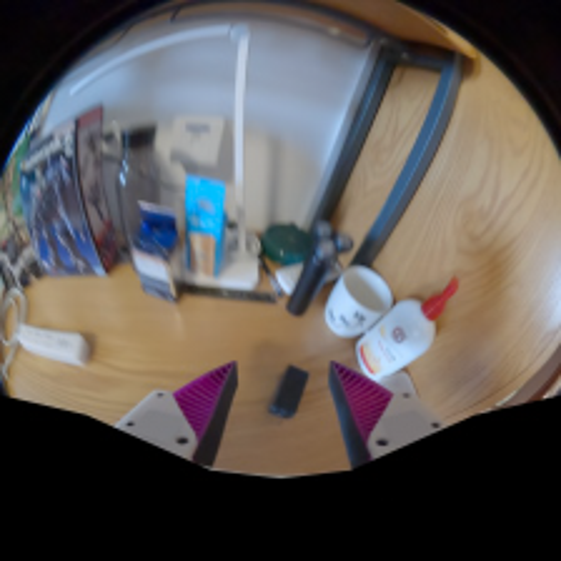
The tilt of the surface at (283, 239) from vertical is 88 degrees.
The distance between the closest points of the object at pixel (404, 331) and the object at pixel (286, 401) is 110 millimeters.
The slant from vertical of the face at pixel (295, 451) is 90 degrees.
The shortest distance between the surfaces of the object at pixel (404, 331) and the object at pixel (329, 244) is 92 millimeters.
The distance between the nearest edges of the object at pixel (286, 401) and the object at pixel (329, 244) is 105 millimeters.
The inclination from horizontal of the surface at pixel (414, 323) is 81 degrees.
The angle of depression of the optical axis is 45 degrees.
